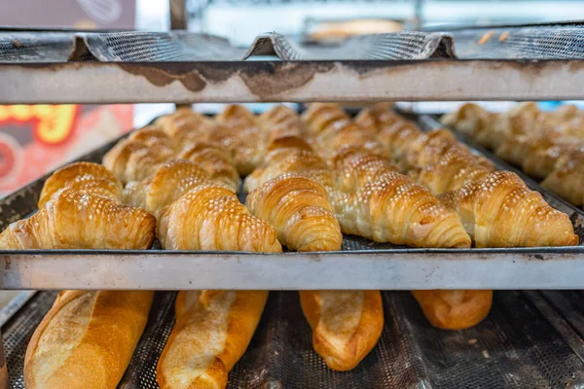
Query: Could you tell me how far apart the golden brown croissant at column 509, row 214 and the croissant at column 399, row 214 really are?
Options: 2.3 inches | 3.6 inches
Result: 3.6 inches
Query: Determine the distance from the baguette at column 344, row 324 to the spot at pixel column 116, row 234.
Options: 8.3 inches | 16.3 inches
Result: 8.3 inches
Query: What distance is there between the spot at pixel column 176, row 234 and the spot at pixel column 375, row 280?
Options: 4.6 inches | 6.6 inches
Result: 6.6 inches
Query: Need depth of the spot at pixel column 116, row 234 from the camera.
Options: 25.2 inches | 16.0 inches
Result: 25.2 inches
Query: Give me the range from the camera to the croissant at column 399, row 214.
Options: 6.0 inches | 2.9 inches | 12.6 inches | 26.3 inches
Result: 26.3 inches
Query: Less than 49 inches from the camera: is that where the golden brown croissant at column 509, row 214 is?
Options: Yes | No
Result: Yes
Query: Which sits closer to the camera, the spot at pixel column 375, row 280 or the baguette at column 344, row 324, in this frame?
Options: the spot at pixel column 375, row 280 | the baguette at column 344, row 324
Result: the spot at pixel column 375, row 280
